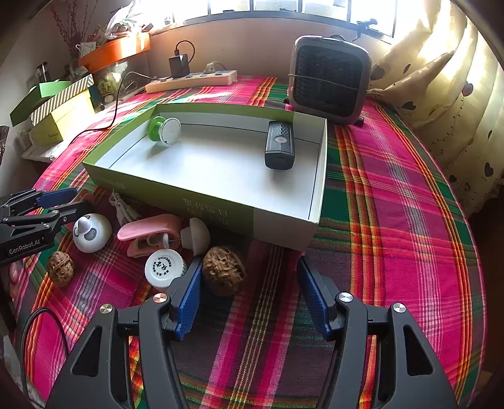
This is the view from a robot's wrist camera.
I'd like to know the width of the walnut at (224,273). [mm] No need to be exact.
24 millimeters

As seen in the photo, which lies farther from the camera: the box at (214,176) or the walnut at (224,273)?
the box

